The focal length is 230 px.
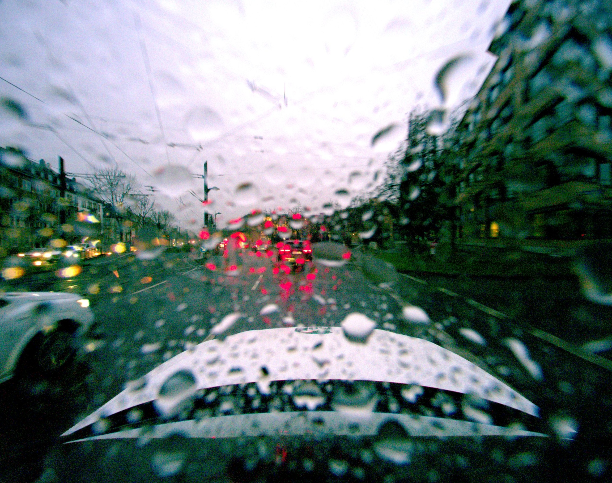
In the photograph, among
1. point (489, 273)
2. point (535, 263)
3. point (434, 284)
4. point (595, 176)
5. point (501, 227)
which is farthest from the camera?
point (501, 227)

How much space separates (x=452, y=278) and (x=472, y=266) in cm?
268

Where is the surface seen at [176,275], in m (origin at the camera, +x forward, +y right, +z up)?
(17.78, -10.42, -2.74)

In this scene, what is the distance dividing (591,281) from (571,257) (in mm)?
8598

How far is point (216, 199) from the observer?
19.0m

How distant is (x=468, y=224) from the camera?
1295 inches

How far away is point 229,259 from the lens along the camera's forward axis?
19417 mm

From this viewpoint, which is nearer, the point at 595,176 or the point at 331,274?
the point at 331,274

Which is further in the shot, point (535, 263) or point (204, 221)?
point (204, 221)

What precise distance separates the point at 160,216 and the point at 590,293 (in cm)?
6150

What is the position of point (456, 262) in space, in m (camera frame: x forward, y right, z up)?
(12.23, 7.81, -1.16)

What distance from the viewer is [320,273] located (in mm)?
11543

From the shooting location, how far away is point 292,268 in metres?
11.5

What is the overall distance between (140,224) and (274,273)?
38894mm

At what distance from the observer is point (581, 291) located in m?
6.04

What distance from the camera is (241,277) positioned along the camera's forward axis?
9424mm

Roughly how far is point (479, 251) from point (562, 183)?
6.59 meters

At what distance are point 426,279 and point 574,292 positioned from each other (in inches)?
140

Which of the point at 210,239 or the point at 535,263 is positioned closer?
the point at 535,263

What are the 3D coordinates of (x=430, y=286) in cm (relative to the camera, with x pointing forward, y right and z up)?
(682, 358, -138)

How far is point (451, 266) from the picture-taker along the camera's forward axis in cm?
1097

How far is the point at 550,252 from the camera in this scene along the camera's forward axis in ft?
51.6

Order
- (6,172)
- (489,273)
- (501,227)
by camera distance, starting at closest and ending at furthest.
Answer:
(489,273) < (501,227) < (6,172)
